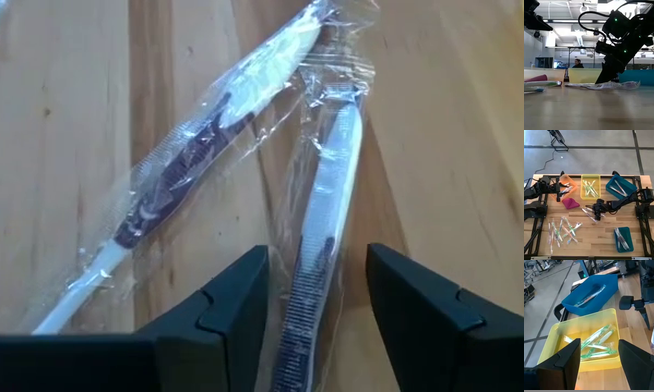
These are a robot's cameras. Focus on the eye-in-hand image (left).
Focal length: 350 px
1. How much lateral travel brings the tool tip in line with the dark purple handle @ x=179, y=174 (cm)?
4.8 centimeters to the left
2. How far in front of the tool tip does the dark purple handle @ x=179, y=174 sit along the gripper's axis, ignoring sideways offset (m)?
about 0.018 meters
